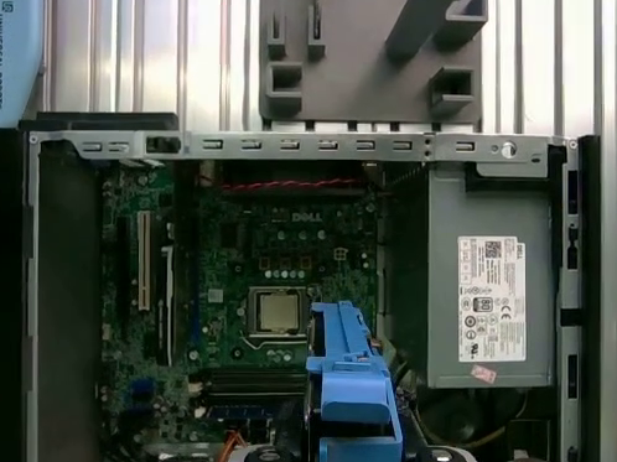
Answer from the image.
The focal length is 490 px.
Which way should the gripper drift, left or right, to bump into the grey metal box at 442,213?
A. right
B. left
Answer: A
To grab the grey metal box at 442,213, should the gripper move toward the left or right side of the image?
A. left
B. right
Answer: B
